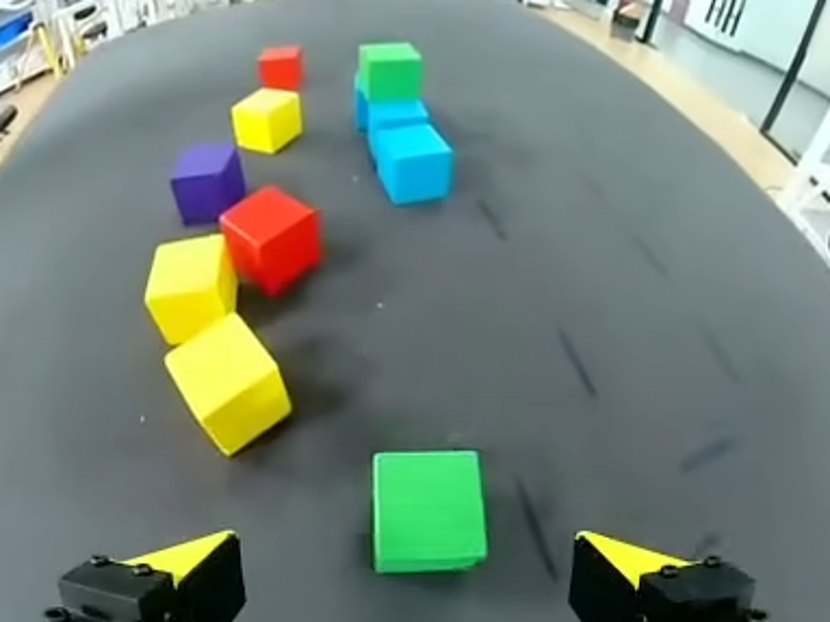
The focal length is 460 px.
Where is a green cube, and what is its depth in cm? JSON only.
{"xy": [425, 493], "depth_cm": 11.9}
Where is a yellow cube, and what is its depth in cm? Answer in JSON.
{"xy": [224, 371], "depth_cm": 13.2}
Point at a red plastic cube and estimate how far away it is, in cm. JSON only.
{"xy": [271, 230], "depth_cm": 16.6}
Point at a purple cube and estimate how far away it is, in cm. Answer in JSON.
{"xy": [209, 183], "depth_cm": 18.8}
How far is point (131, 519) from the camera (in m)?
0.134
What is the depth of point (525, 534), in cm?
14.5
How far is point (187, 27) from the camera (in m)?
0.421
